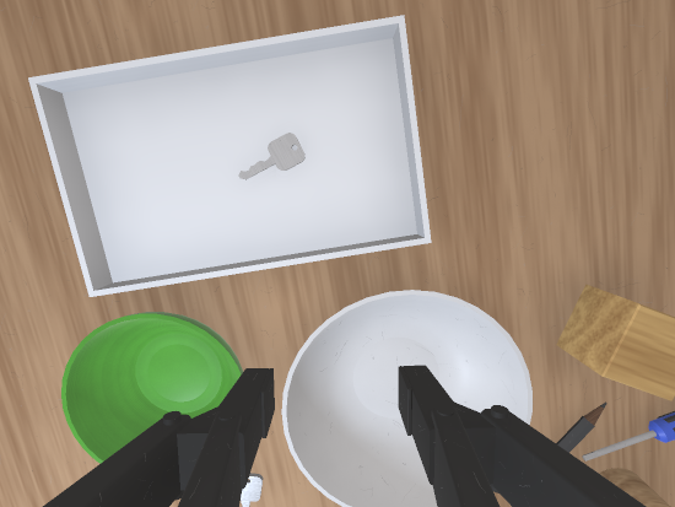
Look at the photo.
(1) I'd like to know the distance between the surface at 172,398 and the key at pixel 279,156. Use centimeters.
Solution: 20.0cm
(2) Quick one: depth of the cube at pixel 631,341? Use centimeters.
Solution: 23.3cm
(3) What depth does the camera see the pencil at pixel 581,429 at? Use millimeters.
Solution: 289mm
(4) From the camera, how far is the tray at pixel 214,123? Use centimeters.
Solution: 25.5cm
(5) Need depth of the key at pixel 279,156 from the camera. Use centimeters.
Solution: 25.6cm
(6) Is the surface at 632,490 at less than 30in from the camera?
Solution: yes
